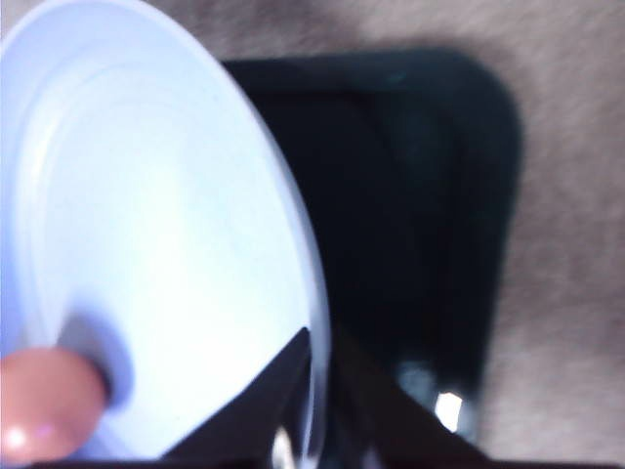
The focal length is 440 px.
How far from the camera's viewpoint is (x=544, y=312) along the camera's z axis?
0.106 metres

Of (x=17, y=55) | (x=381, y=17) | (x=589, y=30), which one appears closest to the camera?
(x=589, y=30)

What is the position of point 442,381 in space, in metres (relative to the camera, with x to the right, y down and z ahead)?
(0.032, 0.039, 0.116)

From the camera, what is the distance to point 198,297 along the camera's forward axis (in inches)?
6.12

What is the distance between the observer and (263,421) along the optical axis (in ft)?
0.245

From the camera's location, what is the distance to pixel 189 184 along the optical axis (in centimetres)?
14.6

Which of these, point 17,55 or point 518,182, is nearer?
point 518,182

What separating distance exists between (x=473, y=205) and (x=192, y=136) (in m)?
0.086

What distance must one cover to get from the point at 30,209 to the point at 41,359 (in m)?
0.066

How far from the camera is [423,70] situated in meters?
0.104

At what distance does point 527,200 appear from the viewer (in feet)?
0.342

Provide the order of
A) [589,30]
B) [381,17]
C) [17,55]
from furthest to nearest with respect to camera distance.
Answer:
[17,55] → [381,17] → [589,30]

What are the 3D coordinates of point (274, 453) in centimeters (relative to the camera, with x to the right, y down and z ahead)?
(-0.7, 3.3, 6.7)

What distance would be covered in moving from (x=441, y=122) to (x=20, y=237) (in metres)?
0.193

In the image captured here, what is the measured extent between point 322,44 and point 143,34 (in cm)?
5.2

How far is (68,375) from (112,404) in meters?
0.025

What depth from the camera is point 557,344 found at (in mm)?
106

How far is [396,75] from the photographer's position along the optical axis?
107 mm

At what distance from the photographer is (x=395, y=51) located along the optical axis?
4.34 inches

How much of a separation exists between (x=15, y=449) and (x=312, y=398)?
0.135 metres

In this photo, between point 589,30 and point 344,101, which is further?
point 344,101

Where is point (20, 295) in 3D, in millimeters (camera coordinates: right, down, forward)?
(-141, 29, 207)

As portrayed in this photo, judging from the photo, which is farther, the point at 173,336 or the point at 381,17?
the point at 173,336
